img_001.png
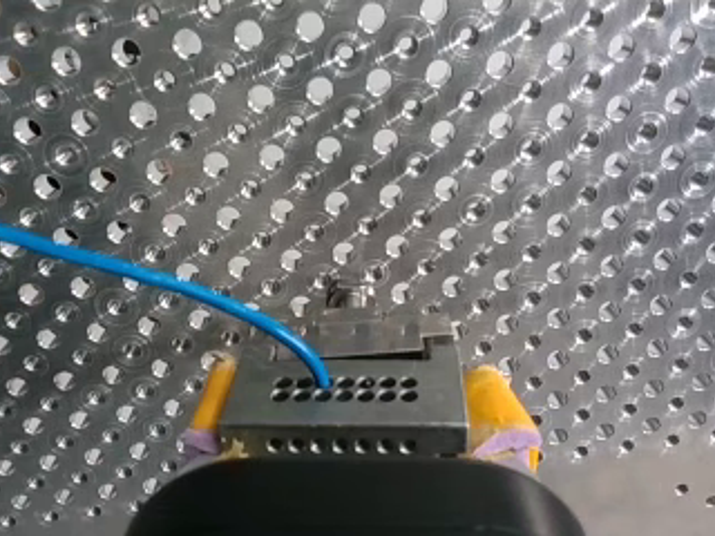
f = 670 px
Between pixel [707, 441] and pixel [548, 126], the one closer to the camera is pixel [548, 126].
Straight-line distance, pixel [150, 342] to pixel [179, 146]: 3.2 inches.
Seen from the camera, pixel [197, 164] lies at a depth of 9.5 inches.
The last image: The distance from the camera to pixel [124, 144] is 9.3 inches.
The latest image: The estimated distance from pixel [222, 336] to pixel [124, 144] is 3.2 inches.
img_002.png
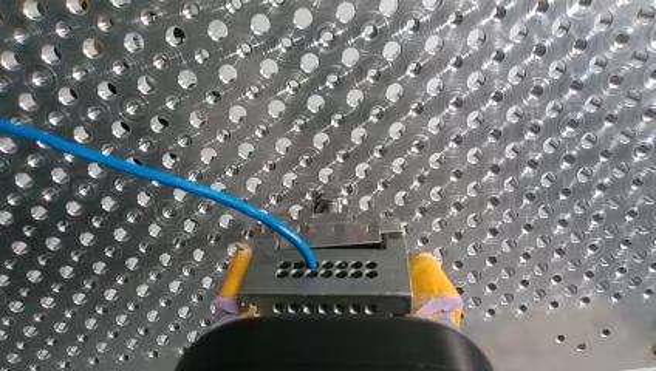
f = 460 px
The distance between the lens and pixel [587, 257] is 11.2 inches.
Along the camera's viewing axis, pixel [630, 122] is 9.8 inches out.
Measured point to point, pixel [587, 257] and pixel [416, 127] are 5.5 inches apart.
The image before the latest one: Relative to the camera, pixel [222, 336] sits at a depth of 10.5 inches.
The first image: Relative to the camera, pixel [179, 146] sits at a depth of 9.4 inches.
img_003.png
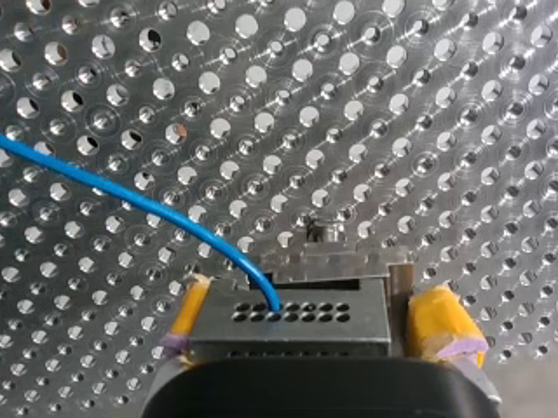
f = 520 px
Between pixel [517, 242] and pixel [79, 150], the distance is 8.5 inches.
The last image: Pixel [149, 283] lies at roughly 10.9 inches from the camera.
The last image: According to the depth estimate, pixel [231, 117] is 9.5 inches from the camera.
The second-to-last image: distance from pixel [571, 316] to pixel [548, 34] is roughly 7.1 inches
